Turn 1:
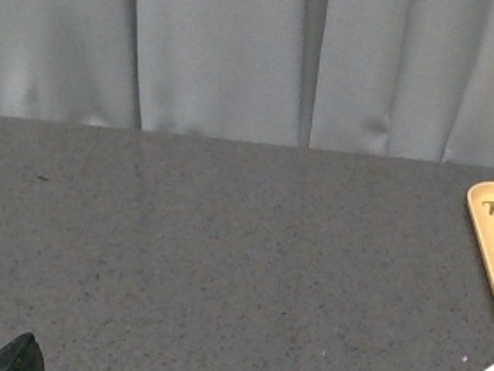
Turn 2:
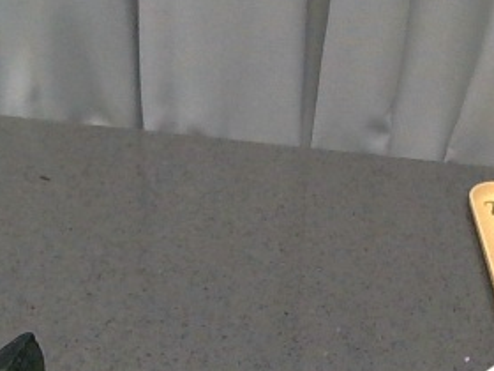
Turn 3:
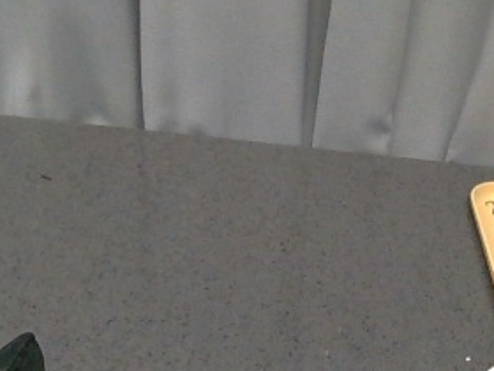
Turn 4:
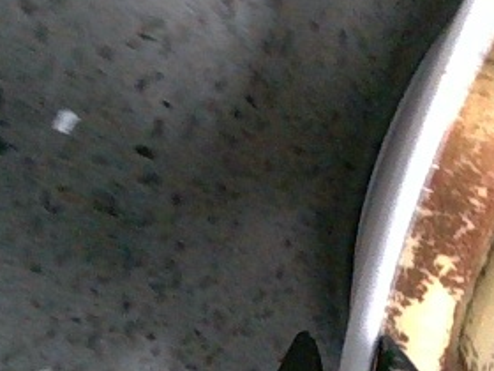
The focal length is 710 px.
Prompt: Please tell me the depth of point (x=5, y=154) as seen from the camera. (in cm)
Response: ~7.8 cm

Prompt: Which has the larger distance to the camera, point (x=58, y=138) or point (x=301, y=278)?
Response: Point (x=301, y=278)

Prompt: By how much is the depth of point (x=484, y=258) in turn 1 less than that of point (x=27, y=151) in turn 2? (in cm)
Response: 14.8 cm

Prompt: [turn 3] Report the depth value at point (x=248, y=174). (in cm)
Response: ~70.6 cm

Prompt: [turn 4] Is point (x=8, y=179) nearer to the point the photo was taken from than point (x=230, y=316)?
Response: Yes

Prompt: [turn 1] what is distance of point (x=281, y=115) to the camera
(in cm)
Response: ~74.5 cm

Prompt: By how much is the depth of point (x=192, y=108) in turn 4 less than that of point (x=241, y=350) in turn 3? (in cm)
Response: 39.0 cm

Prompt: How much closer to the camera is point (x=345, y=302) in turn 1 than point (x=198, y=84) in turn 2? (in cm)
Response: 20.7 cm

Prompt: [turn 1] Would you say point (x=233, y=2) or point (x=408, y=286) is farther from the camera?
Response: Point (x=233, y=2)

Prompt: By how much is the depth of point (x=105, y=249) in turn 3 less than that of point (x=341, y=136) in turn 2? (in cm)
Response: 15.5 cm

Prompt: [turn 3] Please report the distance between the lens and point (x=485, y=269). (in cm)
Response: ~57.9 cm

